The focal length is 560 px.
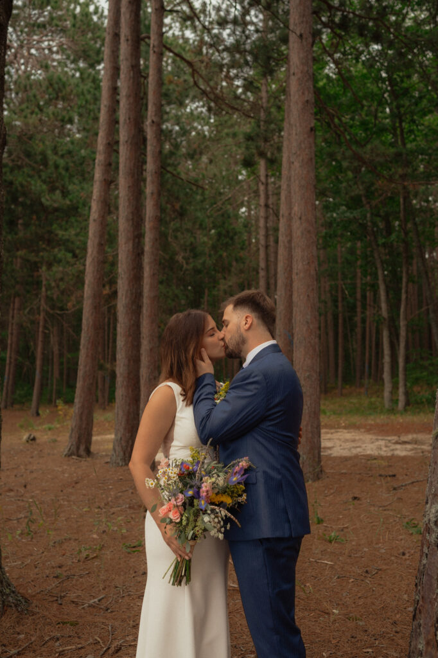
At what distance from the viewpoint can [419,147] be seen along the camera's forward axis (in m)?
18.1

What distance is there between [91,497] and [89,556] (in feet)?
8.87

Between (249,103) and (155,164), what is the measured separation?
512 cm

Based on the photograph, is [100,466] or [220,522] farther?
[100,466]

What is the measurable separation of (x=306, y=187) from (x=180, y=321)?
6543 millimetres

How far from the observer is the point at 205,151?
76.2 ft

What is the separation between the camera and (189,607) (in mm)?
2924

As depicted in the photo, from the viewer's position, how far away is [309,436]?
29.4ft

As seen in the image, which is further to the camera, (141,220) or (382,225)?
(382,225)

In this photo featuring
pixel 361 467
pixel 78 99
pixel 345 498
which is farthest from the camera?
pixel 78 99

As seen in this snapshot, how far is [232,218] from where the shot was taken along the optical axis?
29.3 metres

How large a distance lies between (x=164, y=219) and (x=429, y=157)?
1107 centimetres

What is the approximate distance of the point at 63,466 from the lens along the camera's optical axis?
11.4 meters

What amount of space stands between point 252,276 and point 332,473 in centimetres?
2387

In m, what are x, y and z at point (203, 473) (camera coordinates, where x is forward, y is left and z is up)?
(2.77, 0.07, -0.71)

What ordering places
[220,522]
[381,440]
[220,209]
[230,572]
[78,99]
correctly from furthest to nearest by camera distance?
[220,209]
[78,99]
[381,440]
[230,572]
[220,522]

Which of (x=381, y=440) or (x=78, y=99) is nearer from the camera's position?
(x=381, y=440)

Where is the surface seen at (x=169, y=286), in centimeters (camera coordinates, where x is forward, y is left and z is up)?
(2664, 234, 203)

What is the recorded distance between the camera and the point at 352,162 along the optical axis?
17656mm

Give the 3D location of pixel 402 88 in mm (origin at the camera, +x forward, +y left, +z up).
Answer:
(18750, -6170, 8044)

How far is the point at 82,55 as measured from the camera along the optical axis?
19.0 metres

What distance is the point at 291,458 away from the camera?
2.78 meters

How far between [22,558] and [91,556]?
73cm
